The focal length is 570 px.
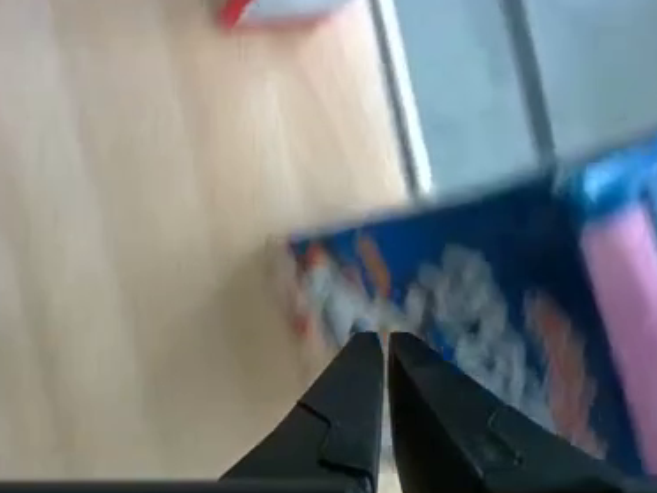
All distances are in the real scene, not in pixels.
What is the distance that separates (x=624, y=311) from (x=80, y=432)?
0.466ft

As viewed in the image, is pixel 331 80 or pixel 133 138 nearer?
pixel 133 138

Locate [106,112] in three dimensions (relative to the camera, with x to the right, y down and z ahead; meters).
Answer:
(-0.065, -0.039, 0.172)

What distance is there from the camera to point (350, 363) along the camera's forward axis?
0.09 metres

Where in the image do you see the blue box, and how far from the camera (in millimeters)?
[610,320], 94 millimeters

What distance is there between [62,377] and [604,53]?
74.23 inches

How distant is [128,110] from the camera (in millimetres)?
175

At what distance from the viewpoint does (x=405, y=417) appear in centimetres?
8.6

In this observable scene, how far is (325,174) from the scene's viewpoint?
203 mm

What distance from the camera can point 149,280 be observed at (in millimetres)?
173

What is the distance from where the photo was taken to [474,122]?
56.12 inches

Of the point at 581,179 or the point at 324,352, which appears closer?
the point at 581,179

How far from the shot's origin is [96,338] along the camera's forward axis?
0.540 feet

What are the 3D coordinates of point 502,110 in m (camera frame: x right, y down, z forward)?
(0.447, -0.348, 1.477)

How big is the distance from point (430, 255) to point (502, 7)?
1.58 metres

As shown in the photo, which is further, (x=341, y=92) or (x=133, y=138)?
(x=341, y=92)

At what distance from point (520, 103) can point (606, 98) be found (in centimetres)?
36.9

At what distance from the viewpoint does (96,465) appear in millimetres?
161
